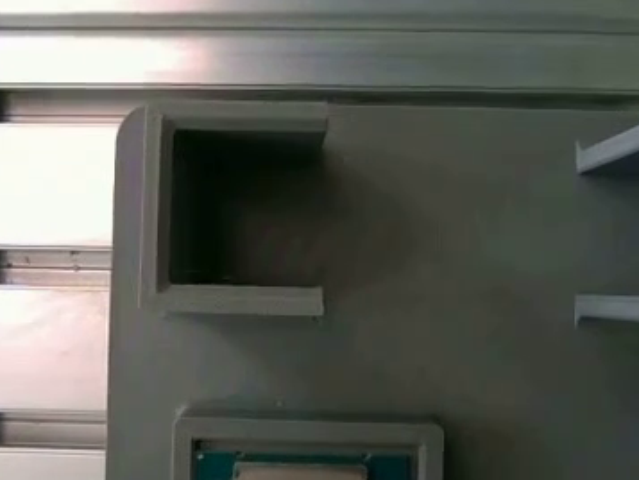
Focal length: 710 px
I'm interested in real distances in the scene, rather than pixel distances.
Straight-line distance, the point at 251,355 to the point at 190,267: three centimetres.
The point at 621,8 has a depth from the camera of eighteen centimetres.
Looking at the point at 190,267 and the point at 335,77, the camera sits closer to the point at 190,267.
From the lens, the point at 251,355 is about sixteen centimetres away.
The distance separating the point at 88,8 and the point at 621,8 is roughly thirteen centimetres.
